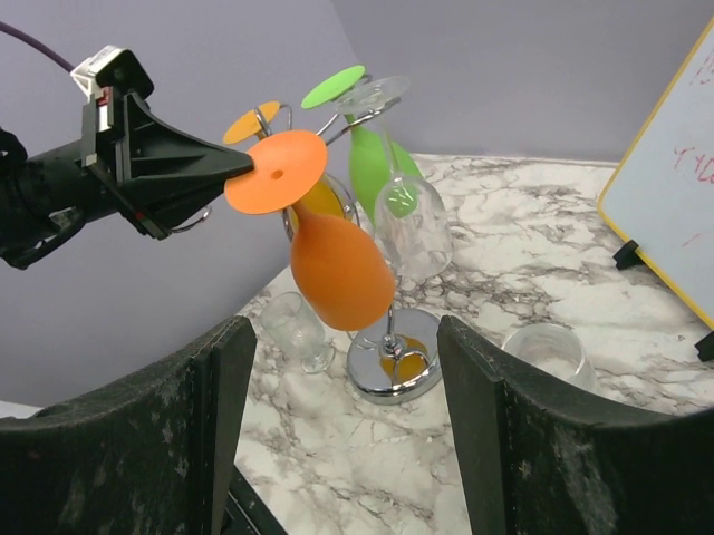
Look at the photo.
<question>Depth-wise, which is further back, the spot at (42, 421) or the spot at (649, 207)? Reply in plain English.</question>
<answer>The spot at (649, 207).</answer>
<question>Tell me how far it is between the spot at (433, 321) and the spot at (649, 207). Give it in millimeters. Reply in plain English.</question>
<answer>Roughly 299mm in a straight line.</answer>
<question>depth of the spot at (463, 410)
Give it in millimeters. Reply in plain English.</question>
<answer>Depth: 111mm.</answer>
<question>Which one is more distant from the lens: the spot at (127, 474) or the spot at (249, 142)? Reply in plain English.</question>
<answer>The spot at (249, 142) is more distant.</answer>
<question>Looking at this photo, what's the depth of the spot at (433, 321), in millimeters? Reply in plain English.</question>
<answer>597mm or so.</answer>
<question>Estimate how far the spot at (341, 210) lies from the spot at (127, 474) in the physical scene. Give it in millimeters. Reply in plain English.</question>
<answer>roughly 474mm</answer>
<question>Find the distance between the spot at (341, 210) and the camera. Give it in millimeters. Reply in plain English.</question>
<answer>Somewhere near 531mm.</answer>
